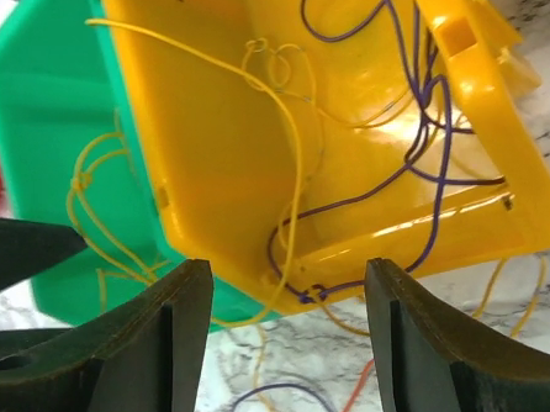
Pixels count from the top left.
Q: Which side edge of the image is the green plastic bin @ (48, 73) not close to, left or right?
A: right
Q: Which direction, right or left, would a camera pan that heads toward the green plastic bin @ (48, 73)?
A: left
